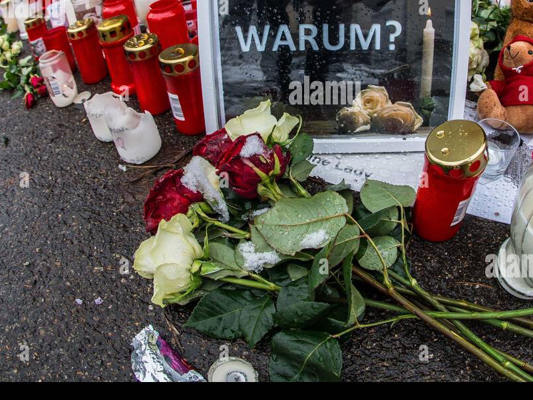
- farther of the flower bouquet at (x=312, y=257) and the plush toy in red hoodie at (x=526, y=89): the plush toy in red hoodie
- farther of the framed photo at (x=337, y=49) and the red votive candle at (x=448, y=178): the framed photo
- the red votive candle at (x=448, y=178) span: 4.8 in
